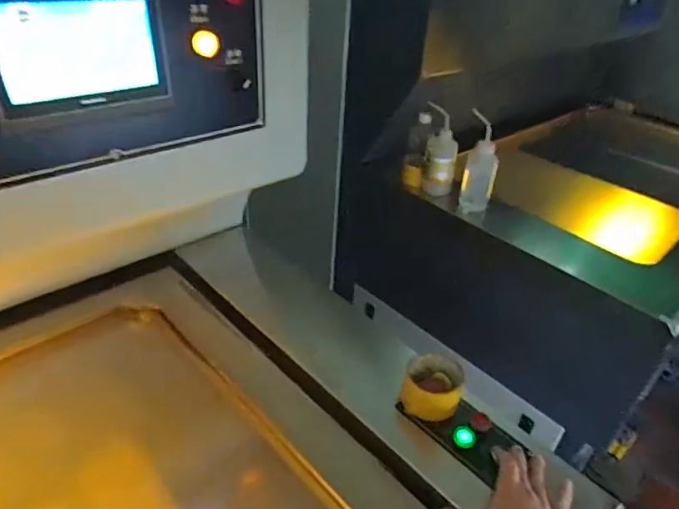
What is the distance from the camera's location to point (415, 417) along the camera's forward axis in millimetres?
689

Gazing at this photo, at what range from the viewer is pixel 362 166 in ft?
4.566

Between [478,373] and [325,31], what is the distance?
96.0 centimetres

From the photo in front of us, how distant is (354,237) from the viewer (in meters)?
1.491

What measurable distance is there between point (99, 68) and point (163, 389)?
0.665 meters

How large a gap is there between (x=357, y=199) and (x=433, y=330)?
43.3 centimetres

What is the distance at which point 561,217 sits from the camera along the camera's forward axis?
200.4 centimetres

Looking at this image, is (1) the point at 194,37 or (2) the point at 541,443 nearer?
(1) the point at 194,37

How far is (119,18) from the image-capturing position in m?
0.552

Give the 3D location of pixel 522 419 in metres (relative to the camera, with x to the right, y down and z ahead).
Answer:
(0.458, 0.411, 1.221)

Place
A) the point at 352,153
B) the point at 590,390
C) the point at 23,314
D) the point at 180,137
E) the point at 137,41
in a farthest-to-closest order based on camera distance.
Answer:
1. the point at 352,153
2. the point at 590,390
3. the point at 23,314
4. the point at 180,137
5. the point at 137,41

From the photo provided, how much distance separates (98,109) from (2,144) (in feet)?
0.327

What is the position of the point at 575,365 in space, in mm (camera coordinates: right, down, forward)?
(545, 257, 1121)

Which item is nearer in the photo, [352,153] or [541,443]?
[541,443]

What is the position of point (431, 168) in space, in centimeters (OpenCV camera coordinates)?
(23.3, -21.6, 124.6)

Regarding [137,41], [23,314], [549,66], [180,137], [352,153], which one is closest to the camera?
[137,41]

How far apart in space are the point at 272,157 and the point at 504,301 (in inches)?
27.76

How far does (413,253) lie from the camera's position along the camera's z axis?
1.395 meters

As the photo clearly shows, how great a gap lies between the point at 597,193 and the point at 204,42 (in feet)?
5.377

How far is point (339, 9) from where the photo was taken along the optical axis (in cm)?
119.5

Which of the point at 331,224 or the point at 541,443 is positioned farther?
the point at 331,224

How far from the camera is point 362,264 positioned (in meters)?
1.508

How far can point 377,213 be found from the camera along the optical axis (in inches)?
56.11
